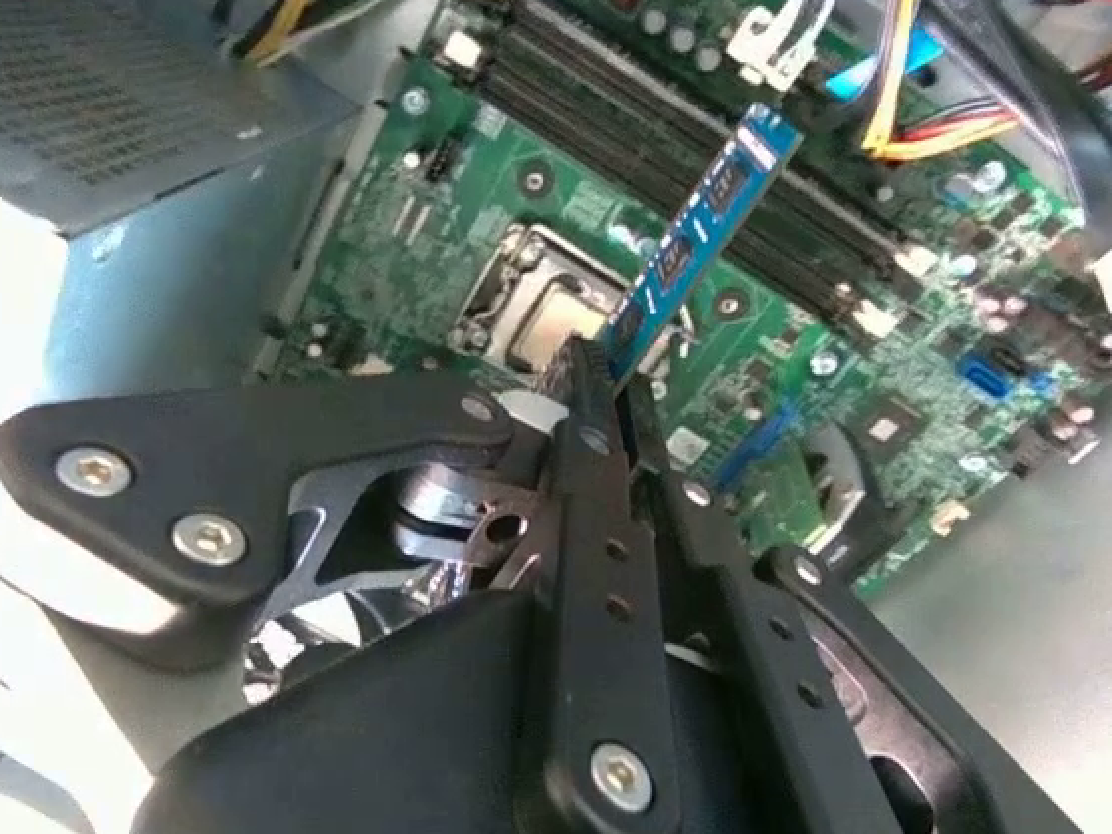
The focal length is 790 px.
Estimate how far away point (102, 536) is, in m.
0.069
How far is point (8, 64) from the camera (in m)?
0.155
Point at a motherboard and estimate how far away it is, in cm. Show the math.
Location: (882, 353)
Edge pixels: (382, 127), (1094, 391)
Apparent size = √((1094 − 382)² + (391 − 127)²) = 759 px
True size ≈ 24.6 cm
Depth = focal length × true size / apparent size = 790 × 24.6 / 759 = 25.6 cm
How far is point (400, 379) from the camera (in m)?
0.115
